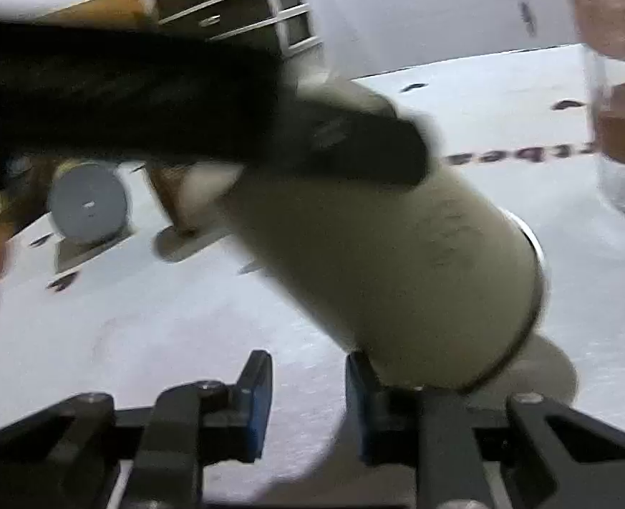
Which object has the greater depth, pixel <343, 29> or the white table at <186, 321>? Answer in JSON. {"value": "pixel <343, 29>"}
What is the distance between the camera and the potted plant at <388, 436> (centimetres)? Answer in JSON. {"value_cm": null}
